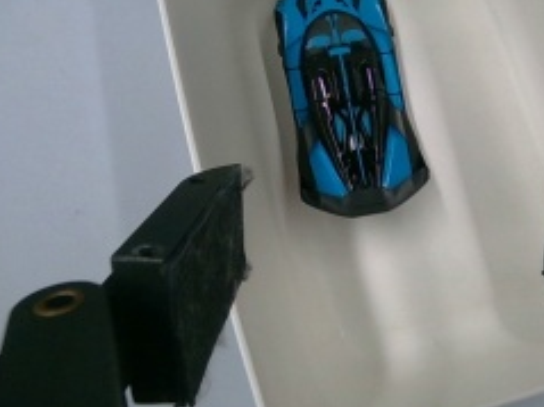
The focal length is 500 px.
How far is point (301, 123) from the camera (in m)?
0.274
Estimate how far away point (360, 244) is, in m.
0.287
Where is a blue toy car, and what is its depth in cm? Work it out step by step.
Pixel: (347, 108)
Edge pixels: (291, 102), (401, 85)
Apparent size = √((401 - 291)² + (102 - 85)²) = 111 px
True size ≈ 6.2 cm
Depth = focal length × true size / apparent size = 500 × 6.2 / 111 = 27.9 cm
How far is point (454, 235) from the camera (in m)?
0.288
